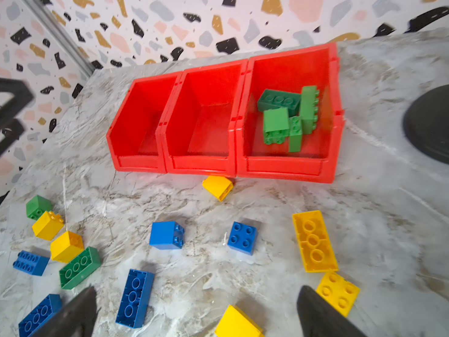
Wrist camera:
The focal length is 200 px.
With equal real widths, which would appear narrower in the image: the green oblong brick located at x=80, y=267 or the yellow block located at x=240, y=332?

the green oblong brick

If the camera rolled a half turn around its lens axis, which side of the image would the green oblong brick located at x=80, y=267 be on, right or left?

right

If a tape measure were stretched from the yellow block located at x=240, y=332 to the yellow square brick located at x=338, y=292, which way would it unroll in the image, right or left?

right

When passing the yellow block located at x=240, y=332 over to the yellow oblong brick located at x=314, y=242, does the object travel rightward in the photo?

yes

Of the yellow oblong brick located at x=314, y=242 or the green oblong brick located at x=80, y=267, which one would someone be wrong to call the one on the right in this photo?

the green oblong brick

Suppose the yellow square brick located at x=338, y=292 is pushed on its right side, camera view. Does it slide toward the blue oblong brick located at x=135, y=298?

yes

